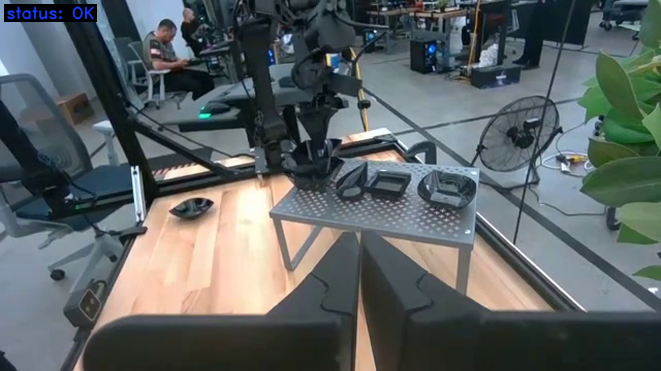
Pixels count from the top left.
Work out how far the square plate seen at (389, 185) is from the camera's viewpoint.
21.9 in
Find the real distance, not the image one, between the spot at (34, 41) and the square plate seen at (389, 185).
245.9 in
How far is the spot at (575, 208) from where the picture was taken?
77.3 in
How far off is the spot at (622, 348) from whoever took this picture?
1.4 in
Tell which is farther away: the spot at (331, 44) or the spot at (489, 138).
the spot at (489, 138)
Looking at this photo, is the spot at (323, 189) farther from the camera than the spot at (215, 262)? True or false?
false
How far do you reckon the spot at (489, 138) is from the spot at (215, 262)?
78.1 in
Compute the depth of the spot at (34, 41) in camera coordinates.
184.1 in
